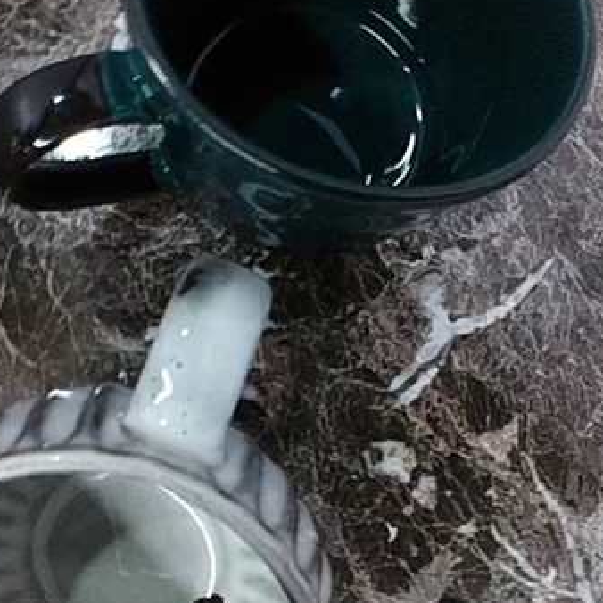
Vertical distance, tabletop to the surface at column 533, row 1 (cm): 7.2
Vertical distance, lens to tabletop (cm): 17.2
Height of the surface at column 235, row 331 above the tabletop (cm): 6.5
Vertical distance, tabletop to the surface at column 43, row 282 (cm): 0.0
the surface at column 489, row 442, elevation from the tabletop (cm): 0.0
